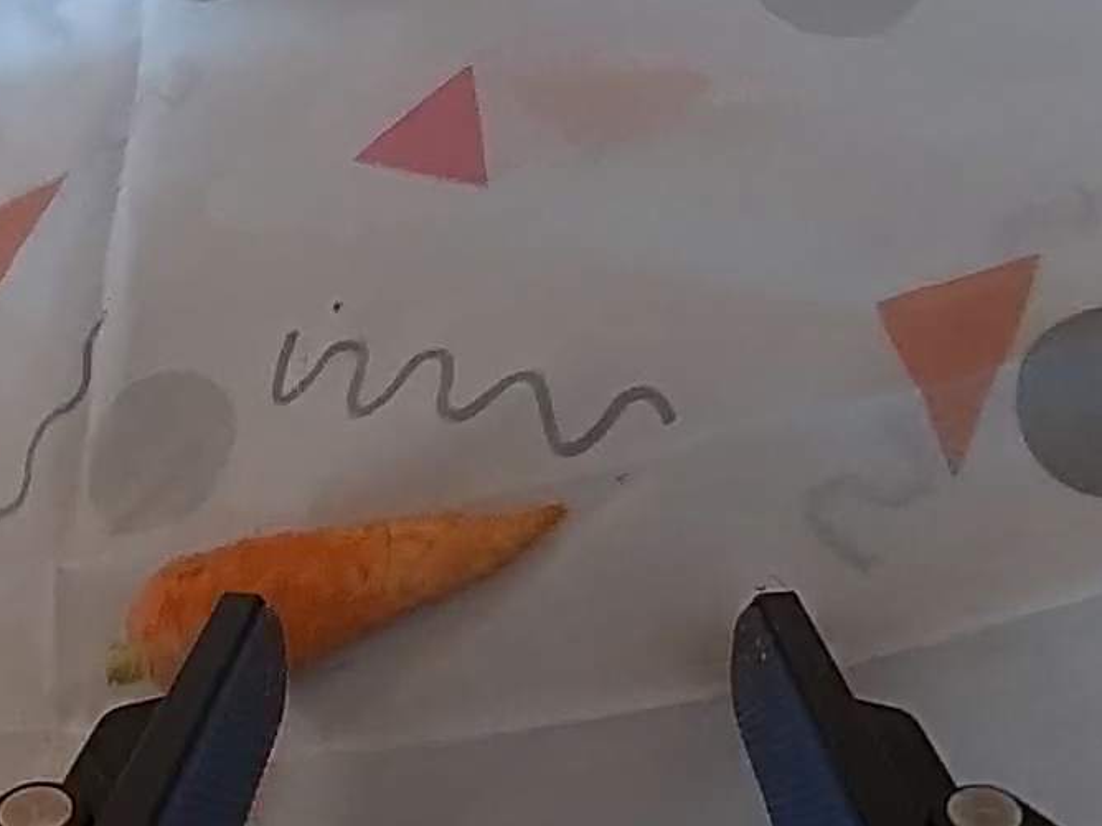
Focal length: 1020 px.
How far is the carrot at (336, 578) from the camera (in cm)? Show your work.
Physical size ≈ 1.6 cm
Endpoints: (329, 528), (346, 646)
Size in the image = √((346 - 329)² + (646 - 528)²) = 119 px
Depth = focal length × physical size / size in the image = 1020 × 1.6 / 119 = 13.7 cm
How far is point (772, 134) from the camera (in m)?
0.158
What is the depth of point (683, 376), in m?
0.142
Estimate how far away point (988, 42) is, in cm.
15.4
